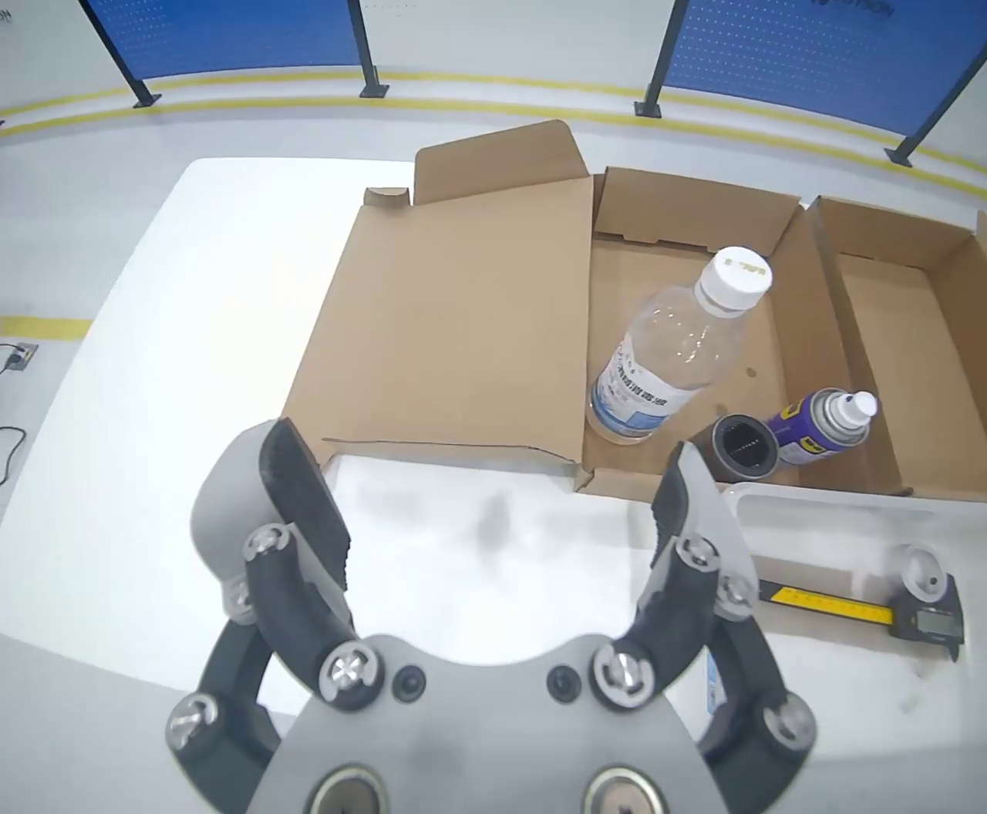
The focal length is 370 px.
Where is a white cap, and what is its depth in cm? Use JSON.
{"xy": [735, 278], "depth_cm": 16.9}
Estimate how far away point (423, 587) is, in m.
0.291
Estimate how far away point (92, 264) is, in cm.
146.8
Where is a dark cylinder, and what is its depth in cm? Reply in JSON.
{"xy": [738, 448], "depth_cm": 27.6}
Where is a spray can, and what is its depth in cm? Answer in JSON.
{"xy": [830, 419], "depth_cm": 23.5}
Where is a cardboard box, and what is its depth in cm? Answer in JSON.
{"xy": [474, 309], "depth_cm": 34.0}
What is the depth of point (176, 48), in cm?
178.7
